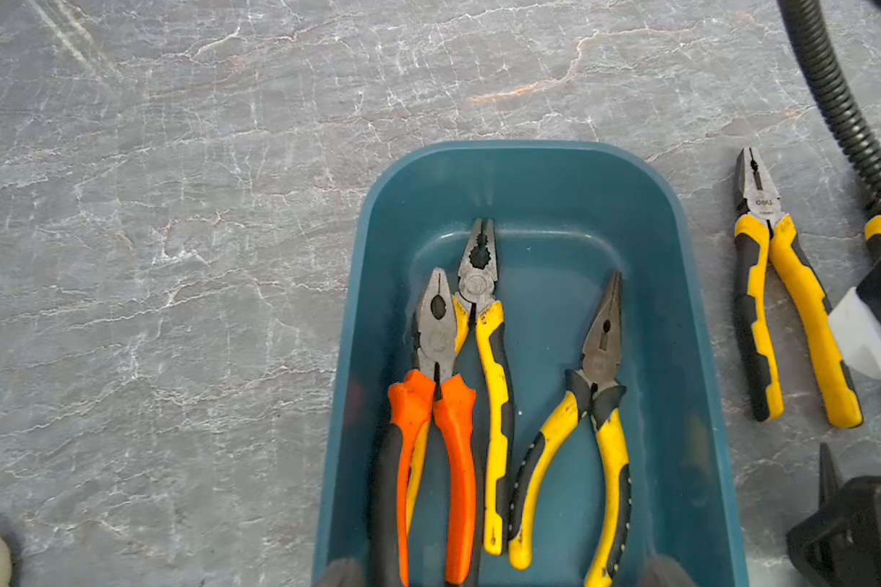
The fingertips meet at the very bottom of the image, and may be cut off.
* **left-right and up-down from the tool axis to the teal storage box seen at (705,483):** 92 mm right; 69 mm down
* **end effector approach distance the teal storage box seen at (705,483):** 93 mm
